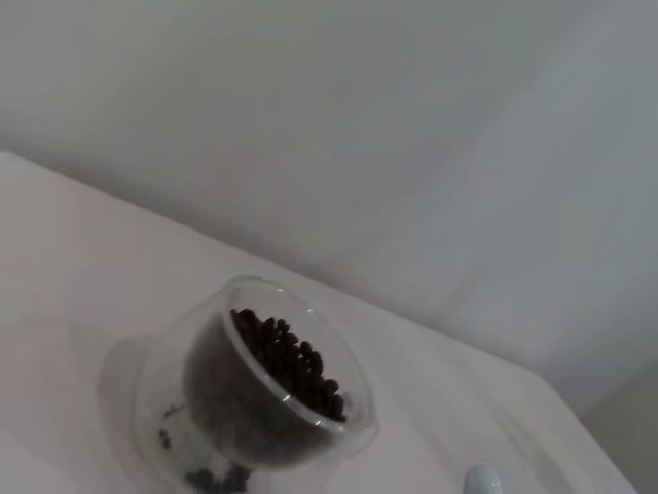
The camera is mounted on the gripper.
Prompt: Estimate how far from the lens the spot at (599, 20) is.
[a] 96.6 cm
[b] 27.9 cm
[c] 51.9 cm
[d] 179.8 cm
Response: c

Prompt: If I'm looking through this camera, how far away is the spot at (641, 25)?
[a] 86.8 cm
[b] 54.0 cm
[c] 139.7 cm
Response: b

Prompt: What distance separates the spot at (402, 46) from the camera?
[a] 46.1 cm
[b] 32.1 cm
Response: a

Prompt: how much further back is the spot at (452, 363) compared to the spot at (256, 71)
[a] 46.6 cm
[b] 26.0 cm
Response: b

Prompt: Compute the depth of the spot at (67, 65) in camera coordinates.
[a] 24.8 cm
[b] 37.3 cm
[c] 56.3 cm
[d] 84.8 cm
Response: b

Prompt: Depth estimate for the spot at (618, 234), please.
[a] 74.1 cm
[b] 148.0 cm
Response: a

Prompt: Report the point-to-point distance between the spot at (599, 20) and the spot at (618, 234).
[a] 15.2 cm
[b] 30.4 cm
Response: b

